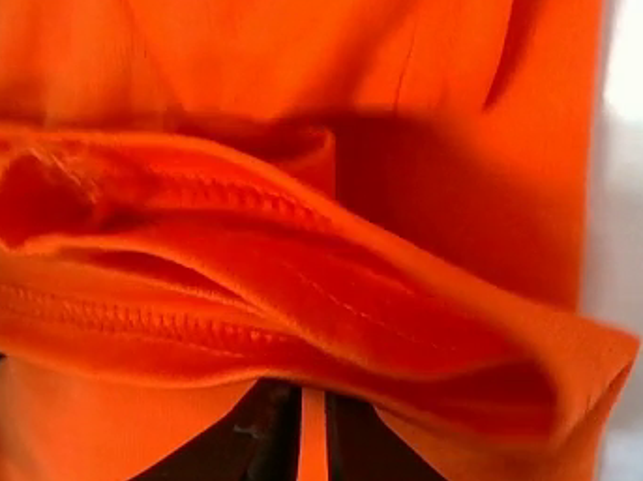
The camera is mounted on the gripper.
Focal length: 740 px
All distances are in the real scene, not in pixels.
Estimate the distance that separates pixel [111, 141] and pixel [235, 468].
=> Looks like 7.9 cm.
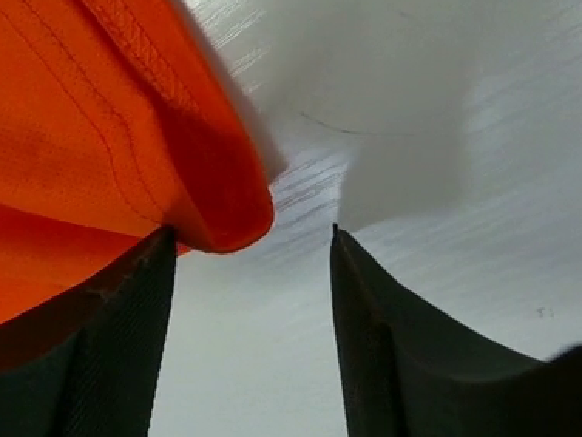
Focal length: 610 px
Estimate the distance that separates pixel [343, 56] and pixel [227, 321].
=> Looks like 8.9 cm.
